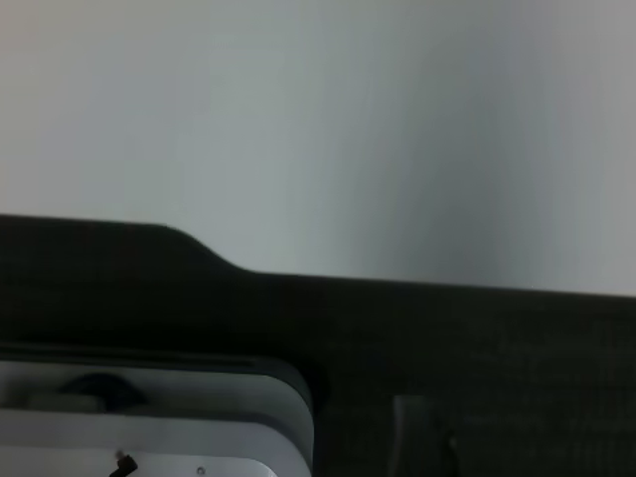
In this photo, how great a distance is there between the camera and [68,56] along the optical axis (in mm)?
471

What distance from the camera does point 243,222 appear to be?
48.3cm

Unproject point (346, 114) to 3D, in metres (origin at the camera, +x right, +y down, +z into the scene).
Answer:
(0.017, -0.073, 0.478)

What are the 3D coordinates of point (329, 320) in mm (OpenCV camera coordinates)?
(7, 51, 511)

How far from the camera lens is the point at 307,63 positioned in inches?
18.69

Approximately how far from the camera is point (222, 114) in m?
0.476

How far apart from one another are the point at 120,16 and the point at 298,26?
10.3cm

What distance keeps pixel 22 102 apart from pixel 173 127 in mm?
89

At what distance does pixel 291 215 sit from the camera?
483 mm

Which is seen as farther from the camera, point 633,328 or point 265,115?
point 633,328

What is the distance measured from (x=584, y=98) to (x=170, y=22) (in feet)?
0.802

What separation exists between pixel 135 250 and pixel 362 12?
19.6cm

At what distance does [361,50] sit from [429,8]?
0.149 ft

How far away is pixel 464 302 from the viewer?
1.702 ft

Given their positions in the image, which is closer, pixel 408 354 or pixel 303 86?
pixel 303 86

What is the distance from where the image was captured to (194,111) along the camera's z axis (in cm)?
47.6

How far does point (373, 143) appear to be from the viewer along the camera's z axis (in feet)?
1.575

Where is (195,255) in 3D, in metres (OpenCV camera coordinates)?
(-0.075, 0.011, 0.498)

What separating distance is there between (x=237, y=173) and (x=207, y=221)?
0.034m

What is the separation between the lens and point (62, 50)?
18.52 inches
